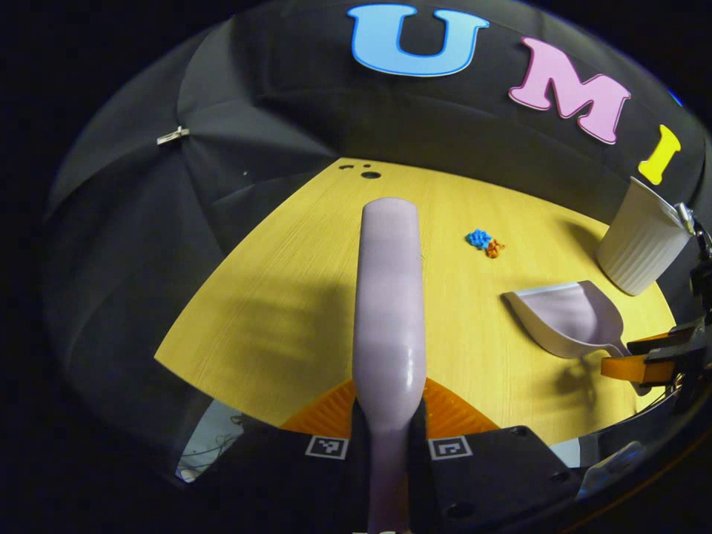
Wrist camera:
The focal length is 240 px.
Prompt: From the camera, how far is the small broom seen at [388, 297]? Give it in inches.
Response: Around 4.4 inches.

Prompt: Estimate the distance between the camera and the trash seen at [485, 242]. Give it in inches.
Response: Around 14.5 inches.

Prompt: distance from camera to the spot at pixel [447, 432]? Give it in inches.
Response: Around 2.8 inches.

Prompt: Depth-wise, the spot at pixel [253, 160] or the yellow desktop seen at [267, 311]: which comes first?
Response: The yellow desktop seen at [267, 311].

